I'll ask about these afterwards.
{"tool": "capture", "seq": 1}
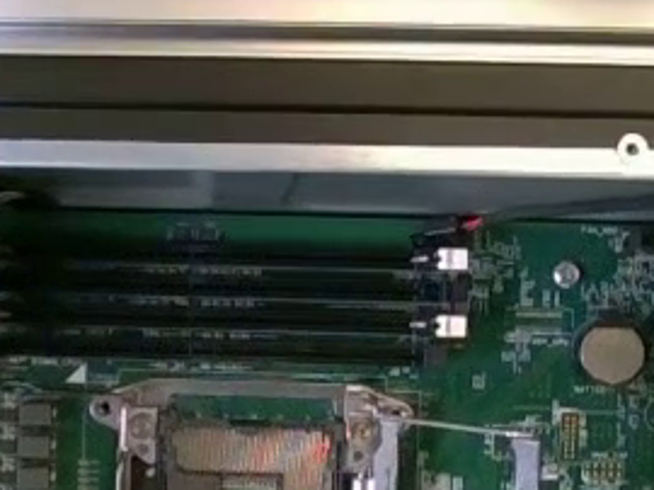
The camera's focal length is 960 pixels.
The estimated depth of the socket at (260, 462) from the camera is 12 in.
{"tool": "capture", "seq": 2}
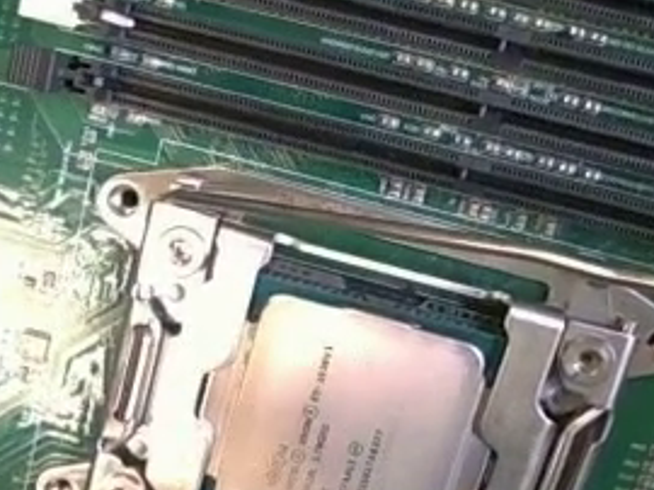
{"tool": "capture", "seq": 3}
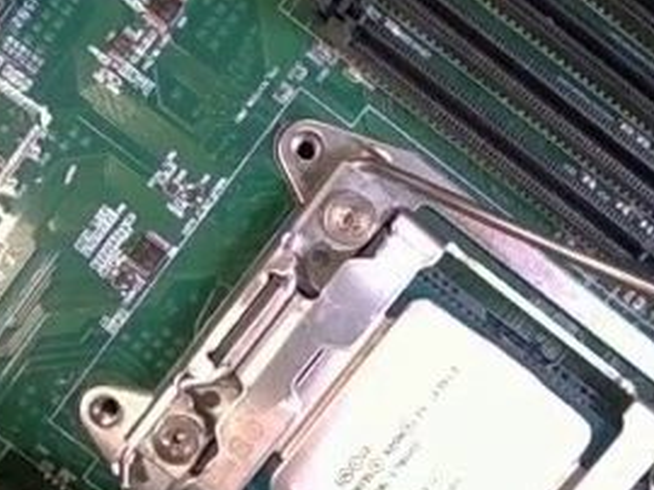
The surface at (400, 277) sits 6 in from the camera.
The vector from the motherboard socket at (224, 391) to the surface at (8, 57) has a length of 3 in.
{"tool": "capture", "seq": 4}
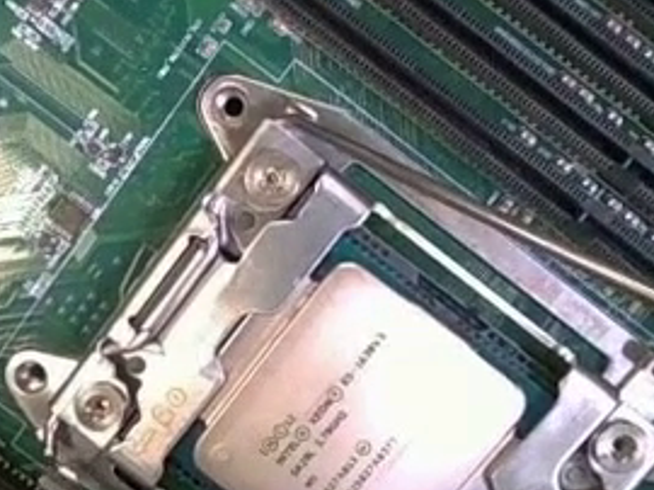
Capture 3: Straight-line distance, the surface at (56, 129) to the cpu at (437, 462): 3 in.
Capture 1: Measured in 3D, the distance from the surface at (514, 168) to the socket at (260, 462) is 7 in.
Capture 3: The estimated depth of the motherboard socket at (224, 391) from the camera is 6 in.
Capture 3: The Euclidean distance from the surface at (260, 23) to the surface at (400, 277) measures 2 in.
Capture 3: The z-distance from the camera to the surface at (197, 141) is 6 in.
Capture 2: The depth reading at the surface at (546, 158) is 6 in.
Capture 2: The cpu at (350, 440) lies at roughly 6 in from the camera.
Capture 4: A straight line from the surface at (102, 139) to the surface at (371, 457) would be 3 in long.
